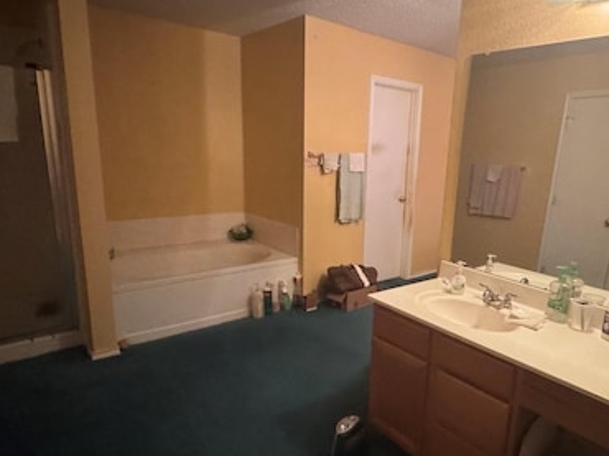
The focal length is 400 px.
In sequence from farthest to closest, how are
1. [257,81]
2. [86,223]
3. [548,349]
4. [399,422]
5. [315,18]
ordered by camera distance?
1. [257,81]
2. [315,18]
3. [86,223]
4. [399,422]
5. [548,349]

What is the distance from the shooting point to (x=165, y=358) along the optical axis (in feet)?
9.38

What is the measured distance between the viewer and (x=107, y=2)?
331 cm

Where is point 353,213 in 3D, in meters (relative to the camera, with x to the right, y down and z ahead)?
(0.52, -0.13, 3.75)

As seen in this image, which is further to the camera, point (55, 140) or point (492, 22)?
point (55, 140)

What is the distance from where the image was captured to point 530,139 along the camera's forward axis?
1646 mm

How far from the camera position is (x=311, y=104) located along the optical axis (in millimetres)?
3378

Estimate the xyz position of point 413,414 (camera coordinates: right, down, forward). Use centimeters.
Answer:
(51, 84, 168)

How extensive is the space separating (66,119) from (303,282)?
2.04 metres

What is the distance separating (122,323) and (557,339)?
2787 mm

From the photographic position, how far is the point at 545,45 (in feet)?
5.18

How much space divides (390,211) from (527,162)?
8.25ft

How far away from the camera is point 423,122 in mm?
4117

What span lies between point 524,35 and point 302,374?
2.24 meters

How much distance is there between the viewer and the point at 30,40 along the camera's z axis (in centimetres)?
310

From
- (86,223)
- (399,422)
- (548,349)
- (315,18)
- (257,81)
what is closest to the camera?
(548,349)

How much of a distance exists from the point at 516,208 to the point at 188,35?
3230mm

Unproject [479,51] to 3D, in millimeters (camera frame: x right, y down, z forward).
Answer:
(876, -858, 1841)

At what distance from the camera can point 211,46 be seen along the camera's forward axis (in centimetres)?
389

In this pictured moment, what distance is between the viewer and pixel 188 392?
243cm

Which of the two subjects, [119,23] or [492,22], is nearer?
[492,22]

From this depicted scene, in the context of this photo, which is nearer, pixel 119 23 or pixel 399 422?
pixel 399 422

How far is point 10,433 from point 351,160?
2863 mm
